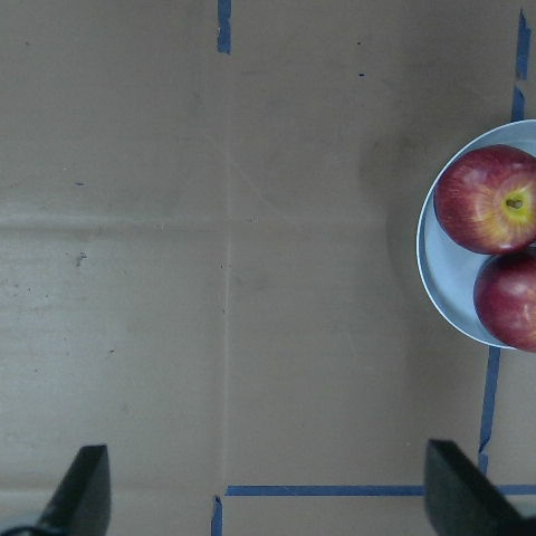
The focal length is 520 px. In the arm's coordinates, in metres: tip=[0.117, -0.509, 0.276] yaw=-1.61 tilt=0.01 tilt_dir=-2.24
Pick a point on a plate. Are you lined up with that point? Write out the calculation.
Plate: at (450, 267)
Spot straight below the gripper: (238, 305)
Offset right in the image ≈ 0.173 m
Offset up in the image ≈ 0.031 m
Image right, in the arm's axes = (cos(yaw), sin(yaw)) = (cos(-1.61), sin(-1.61)) = (-0.039, -0.999)
Image up, in the arm's axes = (-sin(yaw), cos(yaw)) = (0.999, -0.039)
Move = offset right * image right + offset up * image up = 0.173 * (-0.039, -0.999) + 0.031 * (0.999, -0.039) = (0.024, -0.174) m
Target = tip + move = (0.117, -0.509) + (0.024, -0.174) = (0.141, -0.683) m
Distance to move = sqrt(0.024^2 + (-0.174)^2) = 0.176 m
Lined up (within 0.02 m)? 0.176 >= 0.02, so no
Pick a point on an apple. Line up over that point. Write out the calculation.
Apple: at (495, 195)
Spot straight below the gripper: (238, 305)
Offset right in the image ≈ 0.174 m
Offset up in the image ≈ 0.086 m
Image right, in the arm's axes = (cos(yaw), sin(yaw)) = (cos(-1.61), sin(-1.61)) = (-0.039, -0.999)
Image up, in the arm's axes = (-sin(yaw), cos(yaw)) = (0.999, -0.039)
Move = offset right * image right + offset up * image up = 0.174 * (-0.039, -0.999) + 0.086 * (0.999, -0.039) = (0.079, -0.177) m
Target = tip + move = (0.117, -0.509) + (0.079, -0.177) = (0.196, -0.686) m
Distance to move = sqrt(0.079^2 + (-0.177)^2) = 0.194 m
Already lined up (within 0.02 m)? 0.194 >= 0.02, so no
